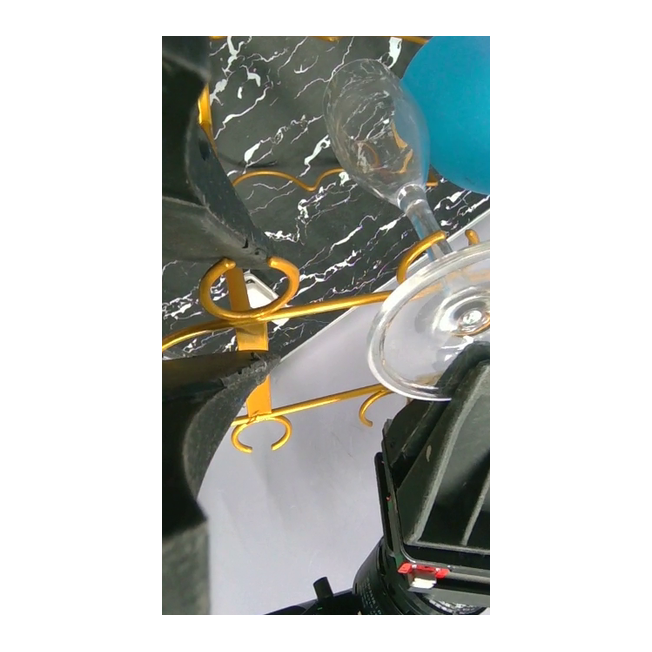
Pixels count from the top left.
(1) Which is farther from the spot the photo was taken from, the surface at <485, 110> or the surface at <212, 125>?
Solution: surface at <212, 125>
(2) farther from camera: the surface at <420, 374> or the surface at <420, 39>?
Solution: surface at <420, 39>
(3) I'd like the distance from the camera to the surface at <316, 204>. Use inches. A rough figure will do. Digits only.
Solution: 20
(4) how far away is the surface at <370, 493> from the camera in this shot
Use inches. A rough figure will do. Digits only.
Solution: 24
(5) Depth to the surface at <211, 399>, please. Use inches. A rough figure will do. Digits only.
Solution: 3
